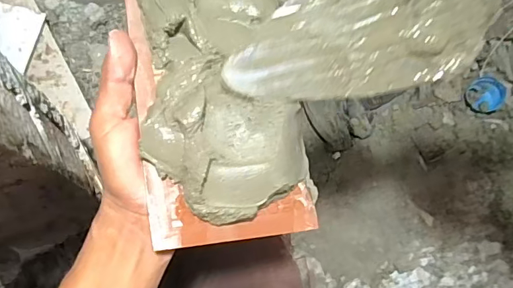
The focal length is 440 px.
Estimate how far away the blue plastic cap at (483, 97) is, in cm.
76.3
